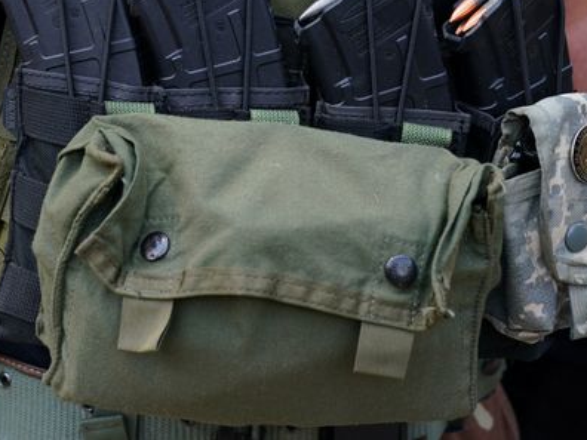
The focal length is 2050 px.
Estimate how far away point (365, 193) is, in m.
1.195
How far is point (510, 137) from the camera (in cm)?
127.8
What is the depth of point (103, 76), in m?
1.251
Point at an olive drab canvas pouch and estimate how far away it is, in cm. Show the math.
Location: (266, 274)
Opposite edges: (34, 252), (492, 283)
Size in pixels = √((492 - 34)² + (283 - 252)²) = 459 px
Real size ≈ 26.5 cm
Depth = focal length × real size / size in pixels = 2050 × 26.5 / 459 = 118.4 cm
